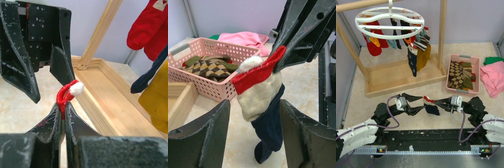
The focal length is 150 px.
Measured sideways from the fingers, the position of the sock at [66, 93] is 0.2 cm right.
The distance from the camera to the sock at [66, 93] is 15.2 cm.
